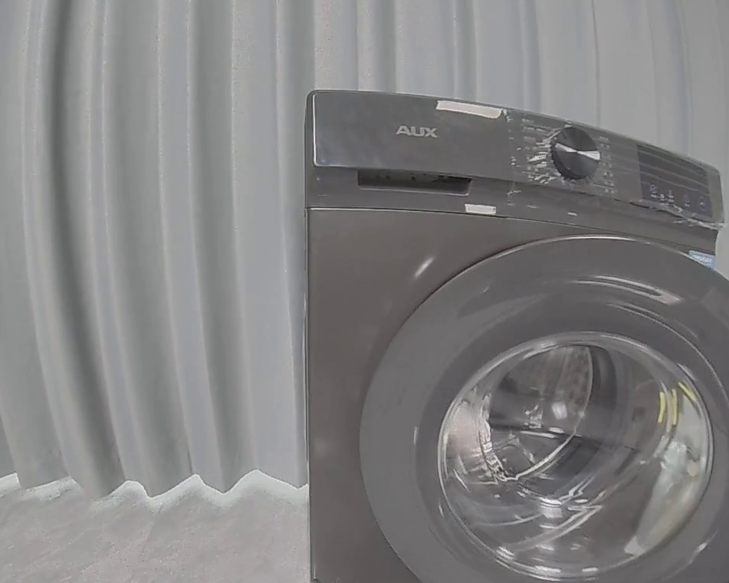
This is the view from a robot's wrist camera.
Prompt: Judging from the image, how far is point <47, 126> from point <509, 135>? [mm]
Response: Approximately 963 mm.

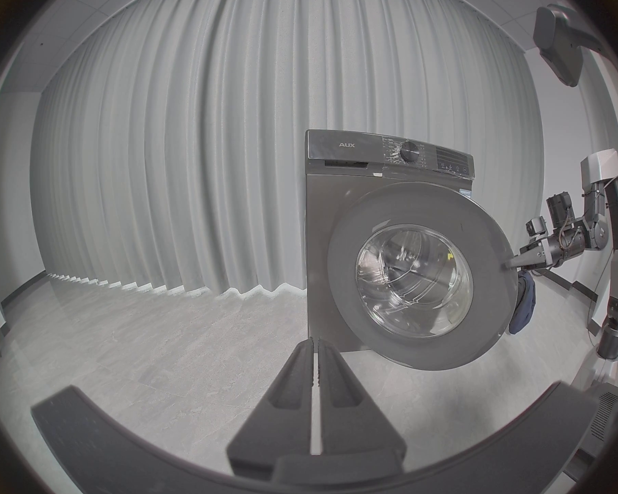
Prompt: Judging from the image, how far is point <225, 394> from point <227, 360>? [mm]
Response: Approximately 167 mm.

